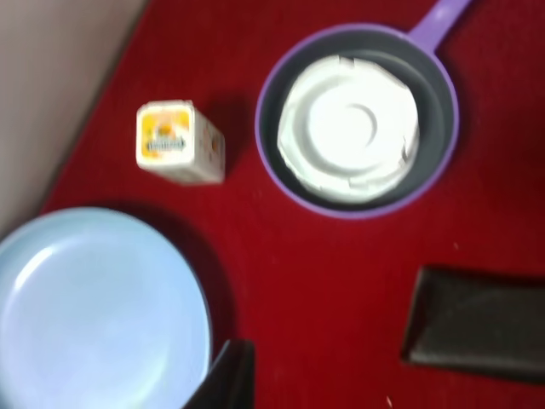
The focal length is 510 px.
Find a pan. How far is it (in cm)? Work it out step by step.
Location: (405, 54)
Opposite edges: (259, 95), (458, 114)
Size in pixels = sqrt((458 - 259)**2 + (114 - 95)**2) = 200 px
Actual size ~ 14.5 cm
Depth = focal length * actual size / size in pixels = 510 * 14.5 / 200 = 37.0 cm
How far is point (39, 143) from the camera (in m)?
0.434
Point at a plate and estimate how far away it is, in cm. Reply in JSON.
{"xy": [105, 321], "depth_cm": 42.3}
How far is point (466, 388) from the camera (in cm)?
37.8
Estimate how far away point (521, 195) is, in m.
0.387
